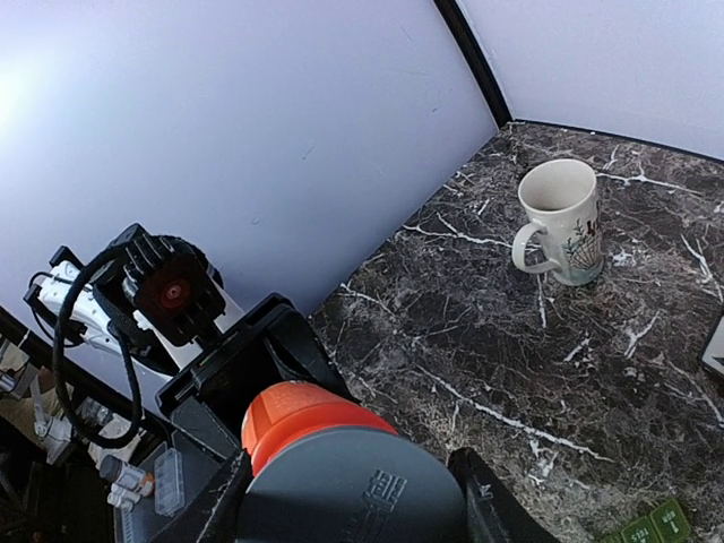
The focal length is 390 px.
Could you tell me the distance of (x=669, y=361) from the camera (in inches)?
12.04

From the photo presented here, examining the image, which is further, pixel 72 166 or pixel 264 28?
pixel 264 28

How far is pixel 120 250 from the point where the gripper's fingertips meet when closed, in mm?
140

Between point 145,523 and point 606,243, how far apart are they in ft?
2.985

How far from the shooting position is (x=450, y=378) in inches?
18.21

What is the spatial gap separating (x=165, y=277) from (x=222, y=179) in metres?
0.498

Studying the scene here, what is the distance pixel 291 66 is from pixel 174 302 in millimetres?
557

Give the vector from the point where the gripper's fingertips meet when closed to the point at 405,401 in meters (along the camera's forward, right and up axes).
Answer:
(0.384, 0.069, -0.114)

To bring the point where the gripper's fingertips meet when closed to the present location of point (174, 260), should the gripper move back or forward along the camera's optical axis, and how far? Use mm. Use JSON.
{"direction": "forward", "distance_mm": 60}

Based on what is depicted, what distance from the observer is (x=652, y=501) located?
0.236 m

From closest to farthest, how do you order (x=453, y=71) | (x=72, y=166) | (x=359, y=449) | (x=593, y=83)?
(x=359, y=449), (x=72, y=166), (x=593, y=83), (x=453, y=71)

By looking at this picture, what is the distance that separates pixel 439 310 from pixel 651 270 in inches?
11.81

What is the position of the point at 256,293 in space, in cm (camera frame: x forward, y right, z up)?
(70.7, -17.7, -4.0)

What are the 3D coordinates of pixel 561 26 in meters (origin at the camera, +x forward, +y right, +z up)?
(0.497, 0.355, 0.414)

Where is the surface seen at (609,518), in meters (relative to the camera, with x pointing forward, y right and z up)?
(0.252, 0.238, -0.227)

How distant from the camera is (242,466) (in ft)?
0.271

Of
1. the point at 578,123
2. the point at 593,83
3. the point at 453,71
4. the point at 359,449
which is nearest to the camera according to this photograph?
the point at 359,449

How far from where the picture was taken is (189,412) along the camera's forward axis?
177mm

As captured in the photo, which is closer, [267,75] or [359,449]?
[359,449]

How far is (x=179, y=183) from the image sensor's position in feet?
1.891

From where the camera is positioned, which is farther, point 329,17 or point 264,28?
point 329,17

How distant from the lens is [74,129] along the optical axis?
0.465 meters

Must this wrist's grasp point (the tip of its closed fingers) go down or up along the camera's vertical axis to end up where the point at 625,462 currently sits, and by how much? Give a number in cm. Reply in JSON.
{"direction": "down", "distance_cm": 13.1}

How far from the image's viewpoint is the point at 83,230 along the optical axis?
1.720 ft

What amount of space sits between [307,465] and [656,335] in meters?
0.432

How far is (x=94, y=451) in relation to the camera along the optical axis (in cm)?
68.6

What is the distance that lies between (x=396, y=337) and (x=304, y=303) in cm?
26.0
